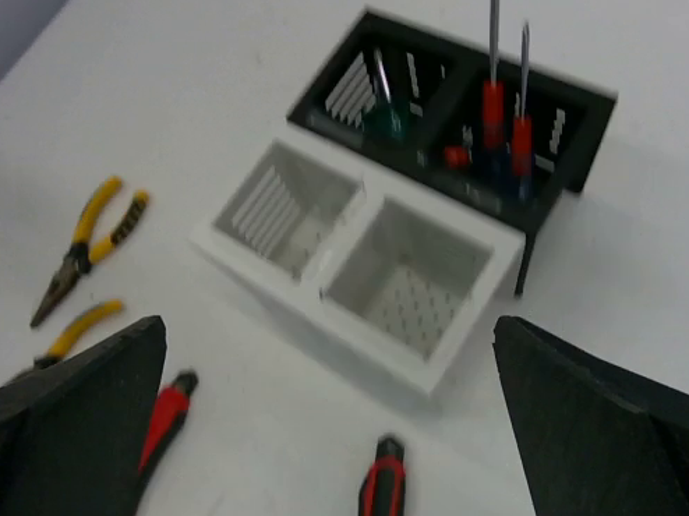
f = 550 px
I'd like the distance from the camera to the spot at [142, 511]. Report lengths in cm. roughly 43.0 cm
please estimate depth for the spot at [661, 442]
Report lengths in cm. roughly 7.6 cm
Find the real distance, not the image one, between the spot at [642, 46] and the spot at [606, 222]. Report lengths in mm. roughly 174 mm
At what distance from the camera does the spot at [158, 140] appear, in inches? roughly 21.9 in
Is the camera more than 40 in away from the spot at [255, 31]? no
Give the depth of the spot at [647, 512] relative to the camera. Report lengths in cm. roughly 8.0 cm
